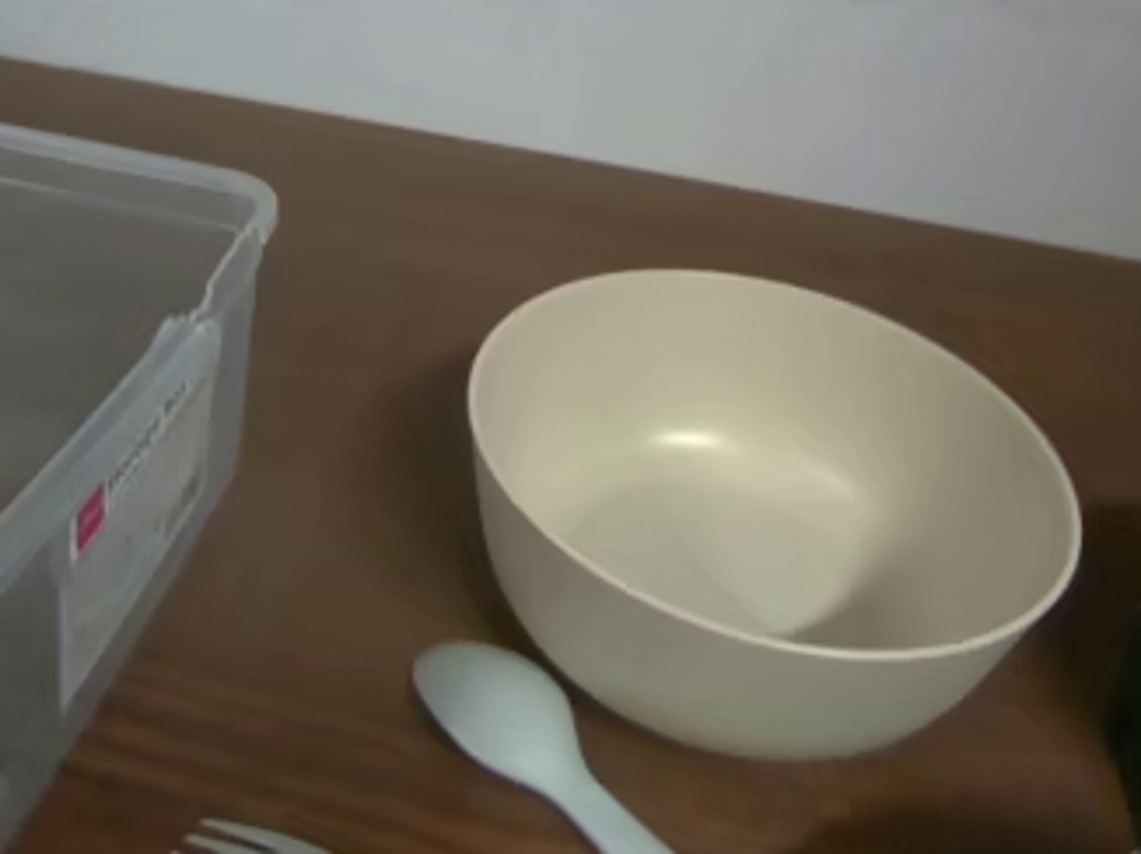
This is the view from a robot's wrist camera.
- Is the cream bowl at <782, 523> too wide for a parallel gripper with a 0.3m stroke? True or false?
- False.
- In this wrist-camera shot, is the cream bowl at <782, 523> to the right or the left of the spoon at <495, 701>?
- Right.
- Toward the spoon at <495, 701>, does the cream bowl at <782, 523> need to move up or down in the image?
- Down.
